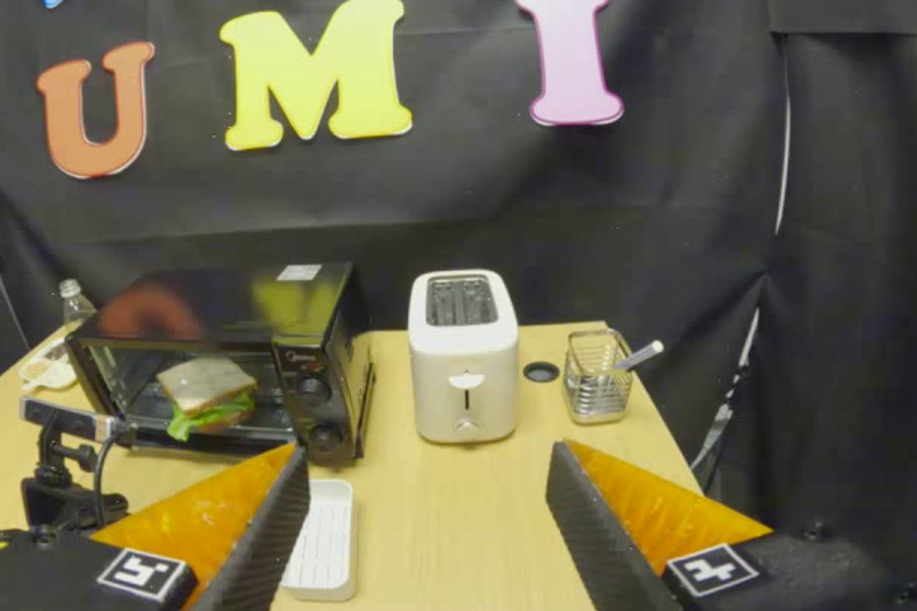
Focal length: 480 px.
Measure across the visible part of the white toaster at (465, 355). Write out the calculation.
Real size ≈ 11.3 cm
Endpoints: (411, 355), (517, 355)
Size in the image = 517 − 411 = 106 px
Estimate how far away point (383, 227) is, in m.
0.87
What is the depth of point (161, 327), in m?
0.49
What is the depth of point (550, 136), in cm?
79.2
